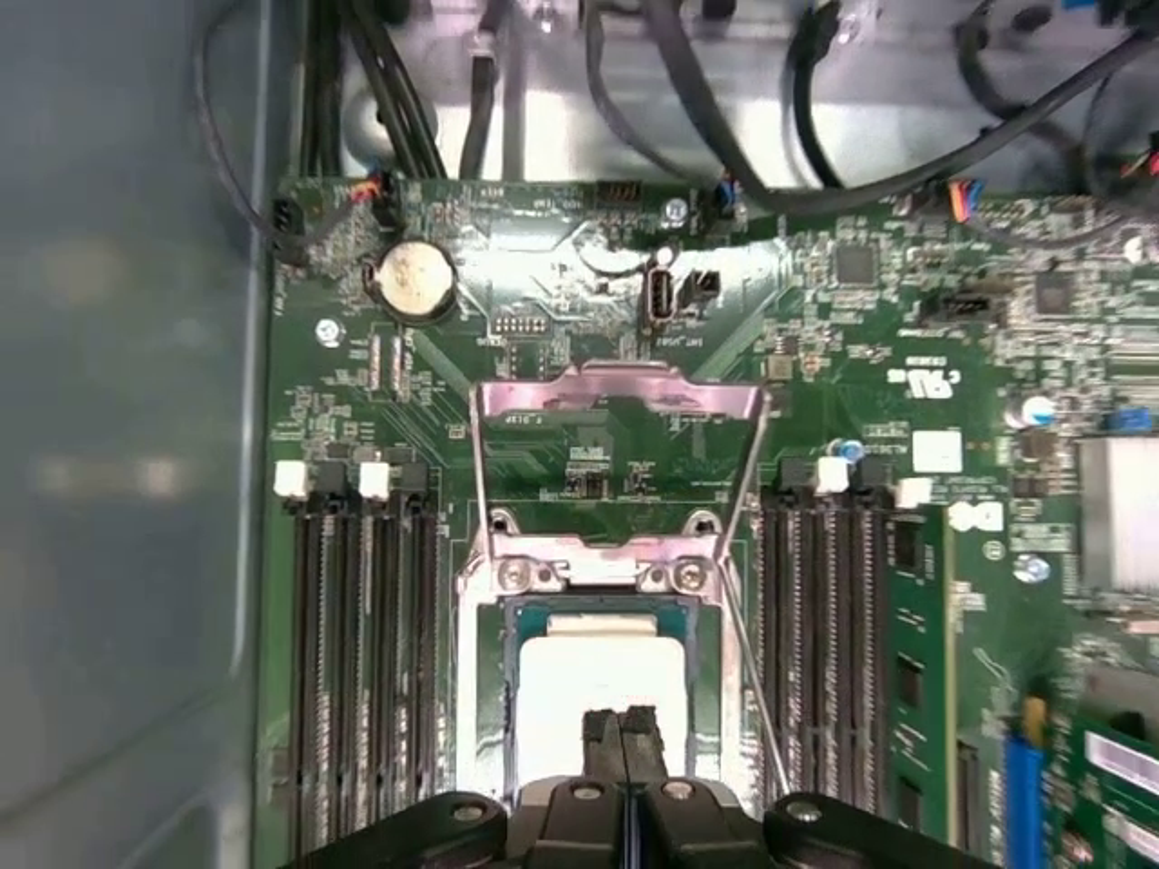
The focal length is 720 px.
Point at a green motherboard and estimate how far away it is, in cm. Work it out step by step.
Position in the image: (618, 399)
Endpoints: (267, 524), (1121, 524)
Apparent span = 1121 − 267 = 854 px
Actual span ≈ 23.0 cm
Depth = focal length × actual span ÷ apparent span = 720 × 23.0 ÷ 854 = 19.4 cm
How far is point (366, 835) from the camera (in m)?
0.094
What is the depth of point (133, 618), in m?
0.136
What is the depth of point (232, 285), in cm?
17.8
